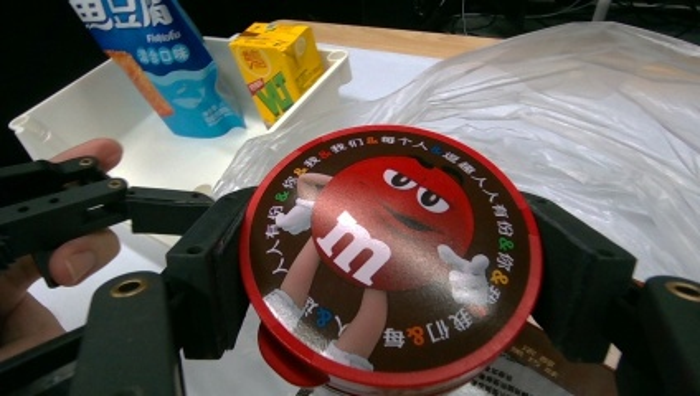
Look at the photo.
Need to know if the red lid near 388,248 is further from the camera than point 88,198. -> No.
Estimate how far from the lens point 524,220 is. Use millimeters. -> 84
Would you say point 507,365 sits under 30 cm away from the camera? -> Yes.
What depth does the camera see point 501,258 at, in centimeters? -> 7.8
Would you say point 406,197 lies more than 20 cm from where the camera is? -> No.
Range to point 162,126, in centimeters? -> 44.2
